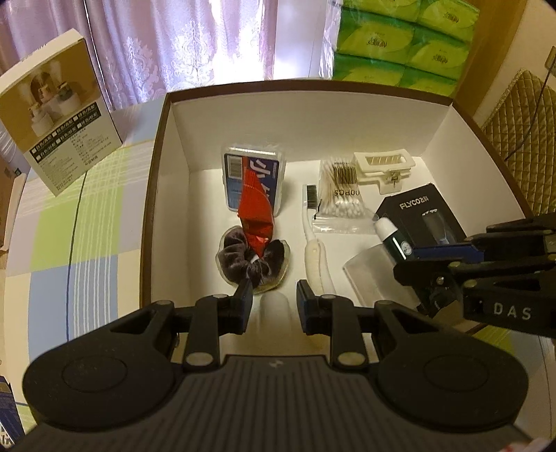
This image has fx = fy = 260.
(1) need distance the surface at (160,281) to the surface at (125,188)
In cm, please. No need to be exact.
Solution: Approximately 20 centimeters.
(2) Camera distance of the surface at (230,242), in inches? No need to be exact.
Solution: Approximately 9 inches.
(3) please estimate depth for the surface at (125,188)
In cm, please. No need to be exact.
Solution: Approximately 29 centimeters.
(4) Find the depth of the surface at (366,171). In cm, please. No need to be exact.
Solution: Approximately 29 centimeters.
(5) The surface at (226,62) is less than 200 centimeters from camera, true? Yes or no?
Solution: Yes.
